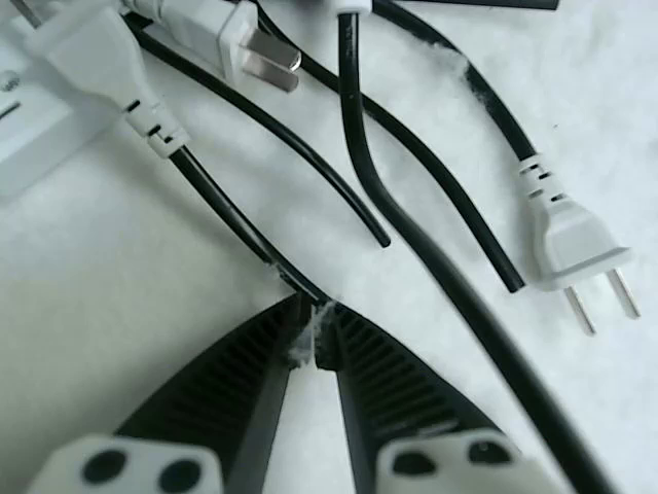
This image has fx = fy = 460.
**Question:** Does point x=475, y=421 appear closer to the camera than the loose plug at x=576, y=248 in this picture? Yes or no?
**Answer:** yes

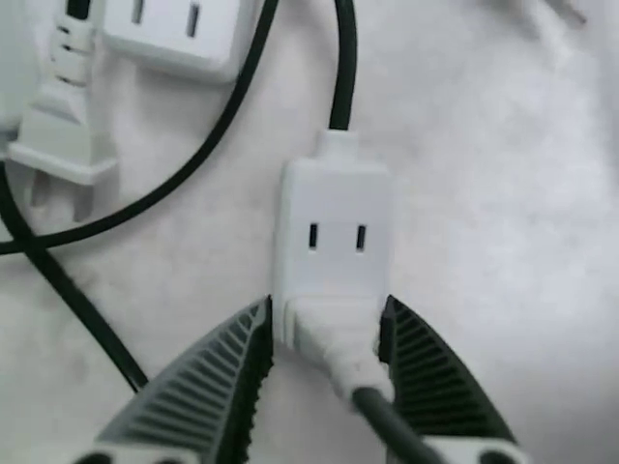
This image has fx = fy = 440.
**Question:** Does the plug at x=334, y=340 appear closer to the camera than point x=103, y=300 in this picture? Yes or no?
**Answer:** yes

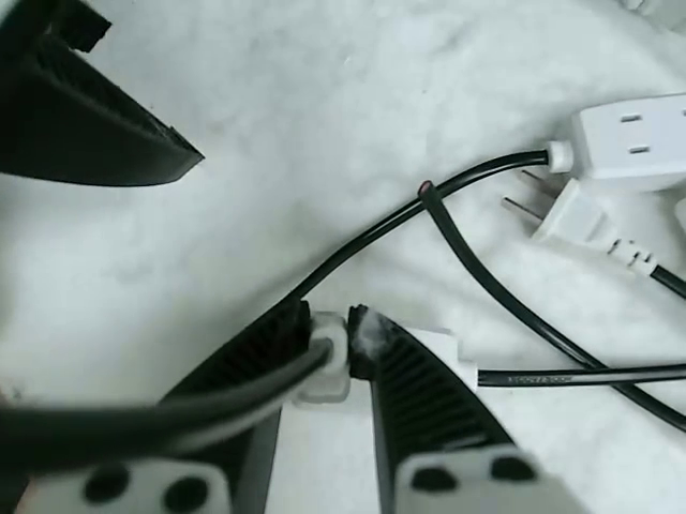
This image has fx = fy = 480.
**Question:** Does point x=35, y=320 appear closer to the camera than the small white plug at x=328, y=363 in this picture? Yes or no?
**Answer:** no

